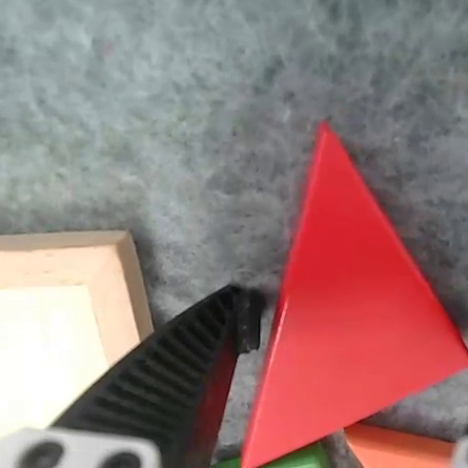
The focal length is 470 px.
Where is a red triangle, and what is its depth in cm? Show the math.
Position in the image: (363, 337)
Opposite edges: (282, 295), (460, 337)
Size in pixels = sqrt((460 - 282)^2 + (337 - 295)^2) = 183 px
True size: about 4.2 cm
Depth = focal length * true size / size in pixels = 470 * 4.2 / 183 = 10.8 cm
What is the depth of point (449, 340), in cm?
10.9
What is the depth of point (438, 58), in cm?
9.2
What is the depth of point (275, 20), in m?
0.091
